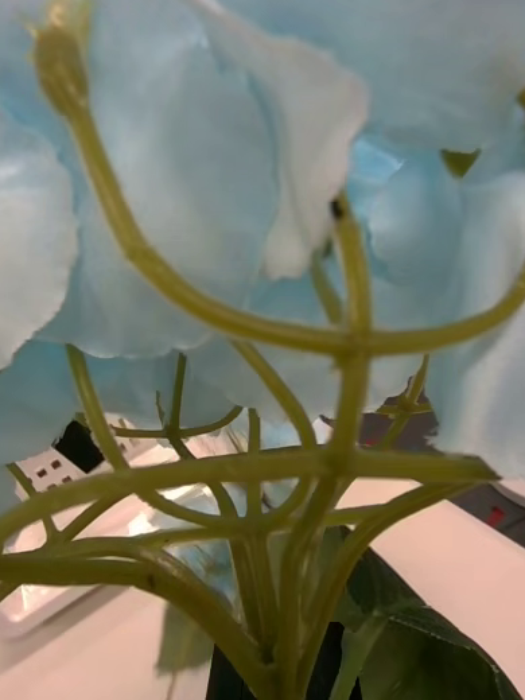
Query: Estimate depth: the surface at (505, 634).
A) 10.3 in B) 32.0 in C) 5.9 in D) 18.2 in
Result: D) 18.2 in
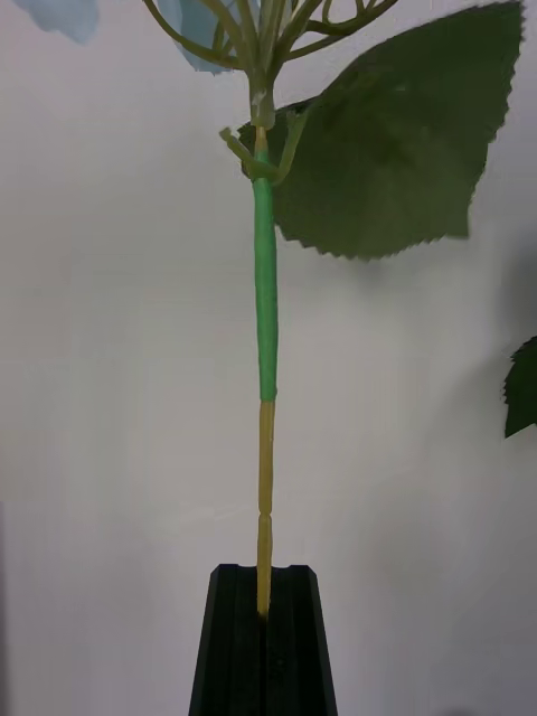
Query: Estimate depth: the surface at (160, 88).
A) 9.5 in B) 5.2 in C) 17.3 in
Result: A) 9.5 in
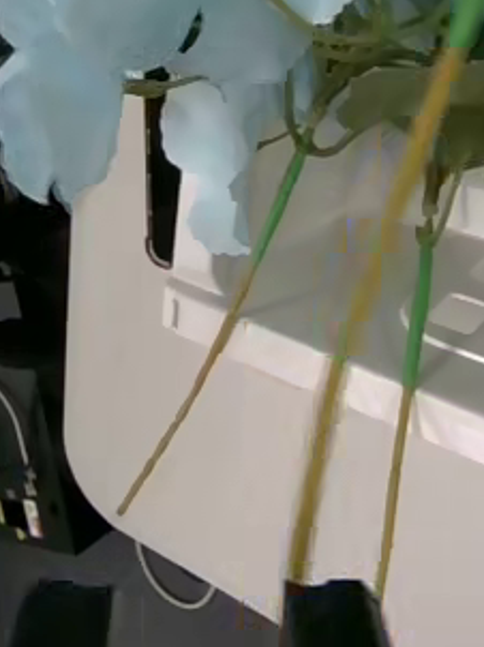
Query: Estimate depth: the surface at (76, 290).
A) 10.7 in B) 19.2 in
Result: B) 19.2 in
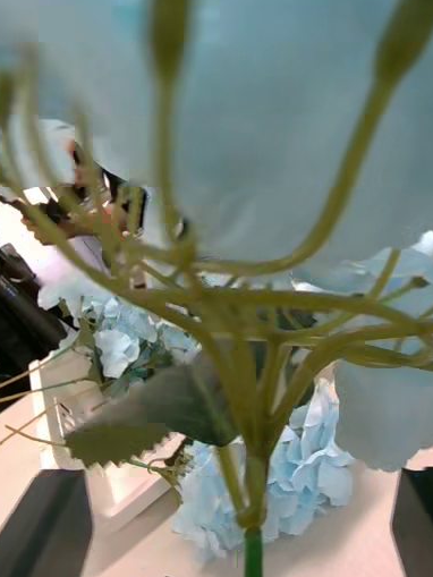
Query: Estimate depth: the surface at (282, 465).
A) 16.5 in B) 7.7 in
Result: A) 16.5 in
